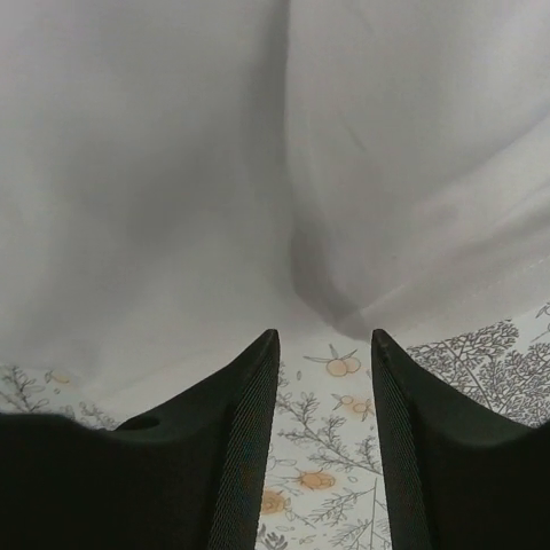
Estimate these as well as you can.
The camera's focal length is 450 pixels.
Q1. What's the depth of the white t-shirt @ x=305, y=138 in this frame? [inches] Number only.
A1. 5.5

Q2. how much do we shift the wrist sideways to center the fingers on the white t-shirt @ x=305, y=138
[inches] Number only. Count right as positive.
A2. -0.2

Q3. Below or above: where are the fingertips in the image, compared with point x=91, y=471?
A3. above

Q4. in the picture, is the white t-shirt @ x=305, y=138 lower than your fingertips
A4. no

